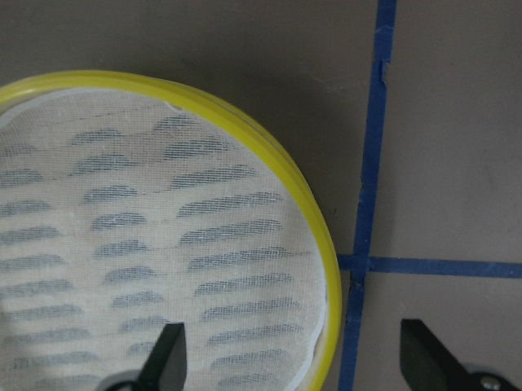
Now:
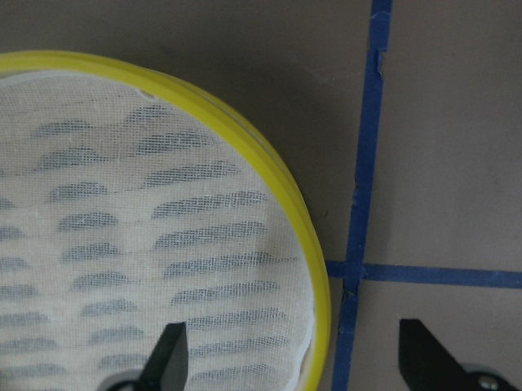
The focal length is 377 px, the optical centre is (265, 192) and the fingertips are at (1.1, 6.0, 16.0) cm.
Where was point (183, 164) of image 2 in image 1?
[206, 168]
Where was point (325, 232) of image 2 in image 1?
[334, 228]
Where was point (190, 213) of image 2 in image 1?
[212, 212]
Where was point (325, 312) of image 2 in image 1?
[337, 300]
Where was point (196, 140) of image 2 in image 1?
[218, 146]
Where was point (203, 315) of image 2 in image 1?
[224, 305]
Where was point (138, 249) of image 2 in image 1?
[164, 245]
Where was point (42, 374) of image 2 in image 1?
[76, 361]
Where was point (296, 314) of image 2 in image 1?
[309, 303]
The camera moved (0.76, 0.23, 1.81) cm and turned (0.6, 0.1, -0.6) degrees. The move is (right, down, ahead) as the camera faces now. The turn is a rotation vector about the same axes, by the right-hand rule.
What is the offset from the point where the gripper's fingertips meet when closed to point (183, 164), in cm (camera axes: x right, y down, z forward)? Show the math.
Same point in image 1: (206, 168)
Lens distortion: small
With the camera's turn undone = (206, 168) rotated by (-0.6, -0.1, 0.6) degrees = (206, 171)
Disparity in x = 206 - 183 = 23 px
Pixels from centre = 206 - 265 = -59 px
Depth = (focal length * move right - pixels from centre * move ahead) / disparity = (377 * 0.76 - (-59) * 1.81) / 23 = (286.52 - (-106.79)) / 23 = 393.31 / 23 = 17.1 cm
Right of the camera = (x - centre x) * depth / focal length = (183 - 265) * 17.1 / 377 = -3.7 cm
Down from the camera = (y - centre y) * depth / focal length = (164 - 192) * 17.1 / 377 = -1.3 cm
Offset = (right, down, depth) - fingertips = (-3.7, -1.3, 17.1) - (1.1, 6.0, 16.0) = (-4.8, -7.3, 1.1) cm
If I closed now, would that point be between the fingertips? no
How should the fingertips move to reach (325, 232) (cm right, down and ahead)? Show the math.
Same point in image 1: (334, 228)
Lens distortion: small
With the camera's turn undone = (334, 228) rotated by (-0.6, -0.1, 0.6) degrees = (333, 233)
Disparity in x = 333 - 325 = 8 px, too small to triangulate
Estimated depth: about 21.0 cm
Right of the camera = (x - centre x) * depth / focal length = (325 - 265) * 21.0 / 377 = 3.3 cm
Down from the camera = (y - centre y) * depth / focal length = (232 - 192) * 21.0 / 377 = 2.2 cm
Offset = (right, down, depth) - fingertips = (3.3, 2.2, 21.0) - (1.1, 6.0, 16.0) = (2.2, -3.8, 5.0) cm
If I closed now, would that point be between the fingertips? no
